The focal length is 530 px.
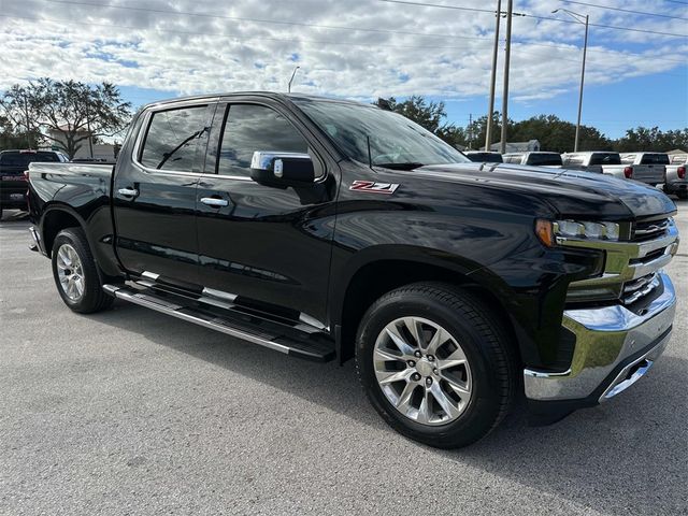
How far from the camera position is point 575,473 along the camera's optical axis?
258 cm

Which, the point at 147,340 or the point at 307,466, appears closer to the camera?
the point at 307,466

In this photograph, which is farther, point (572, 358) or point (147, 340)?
point (147, 340)

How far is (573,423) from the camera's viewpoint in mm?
3068

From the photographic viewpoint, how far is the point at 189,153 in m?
3.95

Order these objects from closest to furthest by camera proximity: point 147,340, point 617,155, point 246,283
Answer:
1. point 246,283
2. point 147,340
3. point 617,155

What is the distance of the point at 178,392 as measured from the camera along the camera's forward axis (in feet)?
11.3

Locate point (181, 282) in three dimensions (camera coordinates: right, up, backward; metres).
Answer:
(-1.26, -0.19, -4.07)

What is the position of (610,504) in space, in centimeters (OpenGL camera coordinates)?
(118, -109, -233)

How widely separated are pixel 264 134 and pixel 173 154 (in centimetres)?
97

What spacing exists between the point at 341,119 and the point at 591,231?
1789 millimetres

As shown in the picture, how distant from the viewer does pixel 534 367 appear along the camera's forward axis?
8.07 ft

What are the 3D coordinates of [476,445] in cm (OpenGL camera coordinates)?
(71, -101, -283)

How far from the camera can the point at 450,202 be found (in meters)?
2.62

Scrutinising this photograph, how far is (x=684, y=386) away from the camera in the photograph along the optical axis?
348cm

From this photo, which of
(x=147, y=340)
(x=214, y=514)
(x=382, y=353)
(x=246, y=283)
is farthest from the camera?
(x=147, y=340)

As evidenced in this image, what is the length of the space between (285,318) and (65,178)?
2954 mm

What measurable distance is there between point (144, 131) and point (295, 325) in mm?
2305

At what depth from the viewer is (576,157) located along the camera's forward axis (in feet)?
71.5

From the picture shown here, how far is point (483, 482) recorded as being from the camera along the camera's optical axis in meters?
2.52

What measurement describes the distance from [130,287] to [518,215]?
3.57 metres

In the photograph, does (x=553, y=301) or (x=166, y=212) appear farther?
(x=166, y=212)

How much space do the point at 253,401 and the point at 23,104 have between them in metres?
54.9
